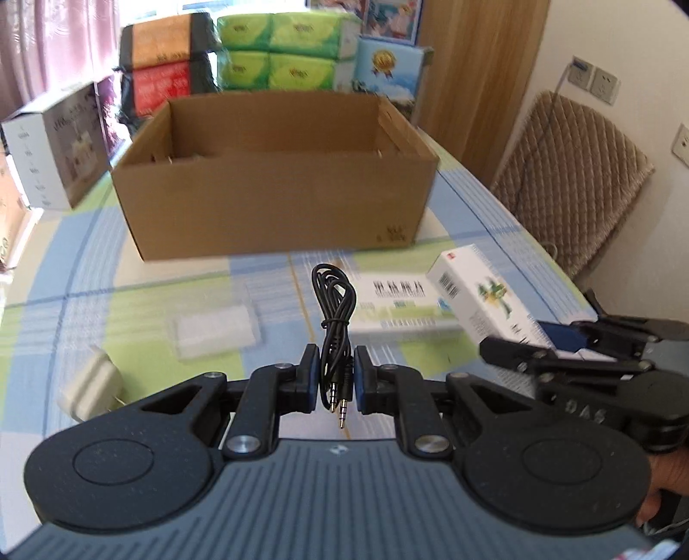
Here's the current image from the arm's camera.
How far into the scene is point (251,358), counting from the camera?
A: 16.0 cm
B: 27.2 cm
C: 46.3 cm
B: 27.2 cm
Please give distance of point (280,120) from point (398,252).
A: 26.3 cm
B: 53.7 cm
A: 26.3 cm
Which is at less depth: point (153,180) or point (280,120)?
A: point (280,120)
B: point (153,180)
B: point (153,180)
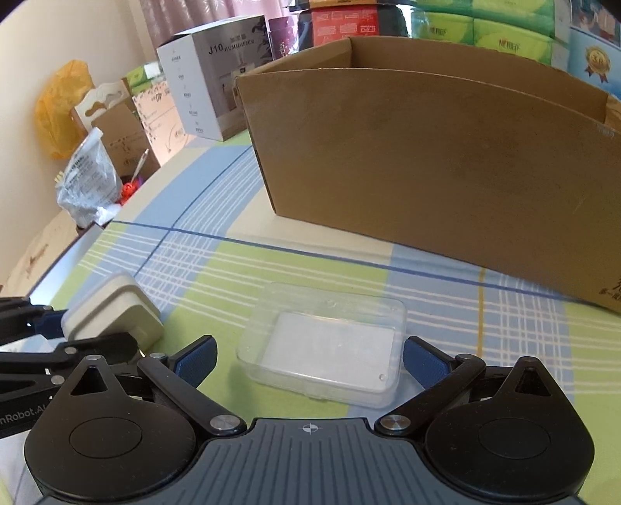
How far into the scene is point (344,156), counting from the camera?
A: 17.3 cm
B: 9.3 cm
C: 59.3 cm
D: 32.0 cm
A: 17.3 cm
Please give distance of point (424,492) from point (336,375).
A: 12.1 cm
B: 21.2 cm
A: 12.1 cm
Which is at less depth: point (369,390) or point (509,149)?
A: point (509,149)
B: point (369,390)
A: point (509,149)
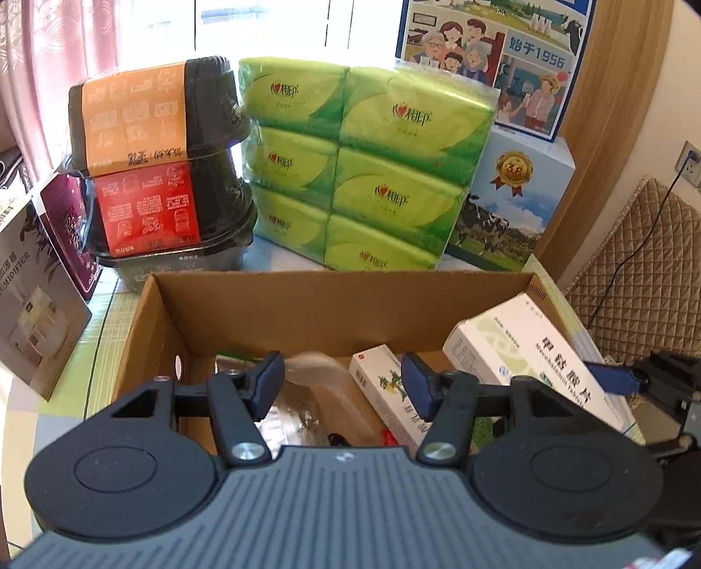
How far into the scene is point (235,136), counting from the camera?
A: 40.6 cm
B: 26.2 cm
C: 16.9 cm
B: 26.2 cm
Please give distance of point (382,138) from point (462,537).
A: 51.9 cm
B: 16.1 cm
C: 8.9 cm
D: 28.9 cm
D: 28.9 cm
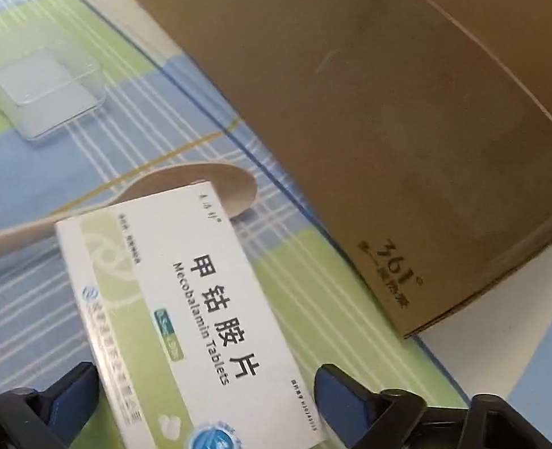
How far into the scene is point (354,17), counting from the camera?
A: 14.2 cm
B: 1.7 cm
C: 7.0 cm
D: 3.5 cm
A: 14.2 cm
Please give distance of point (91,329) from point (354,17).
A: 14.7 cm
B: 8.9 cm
A: 14.7 cm
